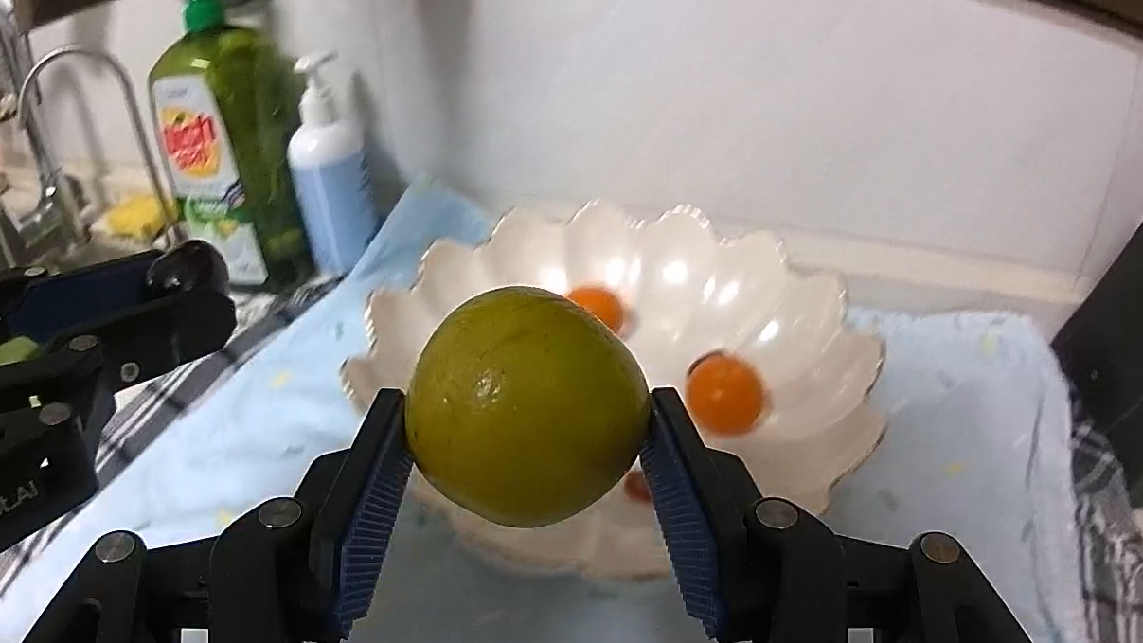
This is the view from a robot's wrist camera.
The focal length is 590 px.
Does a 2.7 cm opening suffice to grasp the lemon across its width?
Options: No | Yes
No
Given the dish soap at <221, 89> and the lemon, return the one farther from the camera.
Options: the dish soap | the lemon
the dish soap
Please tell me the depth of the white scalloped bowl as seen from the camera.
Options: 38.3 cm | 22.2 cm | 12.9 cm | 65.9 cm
38.3 cm
